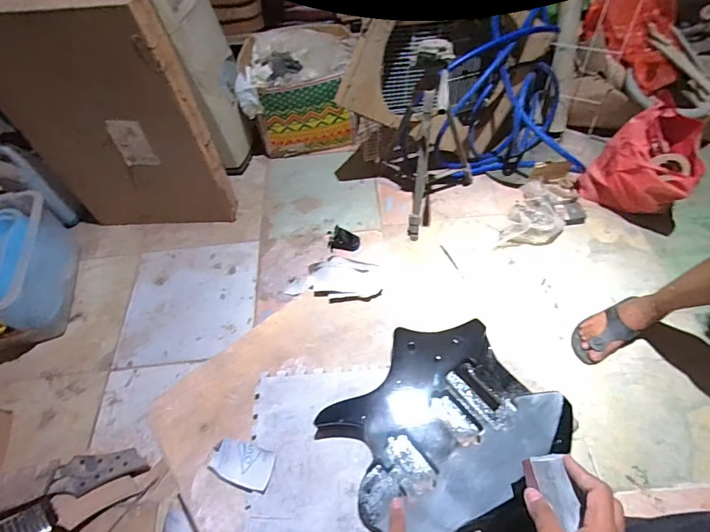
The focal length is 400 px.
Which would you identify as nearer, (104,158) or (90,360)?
(90,360)

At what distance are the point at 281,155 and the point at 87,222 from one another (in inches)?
26.26

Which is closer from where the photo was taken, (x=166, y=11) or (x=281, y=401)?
(x=281, y=401)

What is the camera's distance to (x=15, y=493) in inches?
34.83

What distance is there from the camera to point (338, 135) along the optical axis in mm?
1474

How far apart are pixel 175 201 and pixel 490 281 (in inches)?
40.29

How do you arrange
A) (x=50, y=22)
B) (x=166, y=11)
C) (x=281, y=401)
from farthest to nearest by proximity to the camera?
(x=166, y=11)
(x=50, y=22)
(x=281, y=401)

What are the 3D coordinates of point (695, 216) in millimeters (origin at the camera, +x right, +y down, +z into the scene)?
(1086, -157, 1290)

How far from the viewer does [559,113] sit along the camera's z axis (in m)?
1.40

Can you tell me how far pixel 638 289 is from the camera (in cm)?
112.1

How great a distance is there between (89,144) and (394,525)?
4.261 ft

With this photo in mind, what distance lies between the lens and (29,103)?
1.05 m

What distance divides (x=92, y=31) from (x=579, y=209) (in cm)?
144.0

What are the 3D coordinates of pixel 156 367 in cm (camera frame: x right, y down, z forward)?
(-54.2, 27.8, 110.2)

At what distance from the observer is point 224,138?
4.465 feet

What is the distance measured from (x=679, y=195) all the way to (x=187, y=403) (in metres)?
1.30

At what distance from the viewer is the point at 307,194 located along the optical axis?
142.1 cm

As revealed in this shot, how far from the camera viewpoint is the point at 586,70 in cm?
130.8

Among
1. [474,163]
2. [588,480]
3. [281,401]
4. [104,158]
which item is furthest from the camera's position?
[474,163]

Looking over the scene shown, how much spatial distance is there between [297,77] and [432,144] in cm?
48.3

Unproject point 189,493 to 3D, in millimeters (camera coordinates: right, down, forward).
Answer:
(-235, 322, 573)

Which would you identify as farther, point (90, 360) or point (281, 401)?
point (90, 360)

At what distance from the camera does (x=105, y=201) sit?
4.251 ft
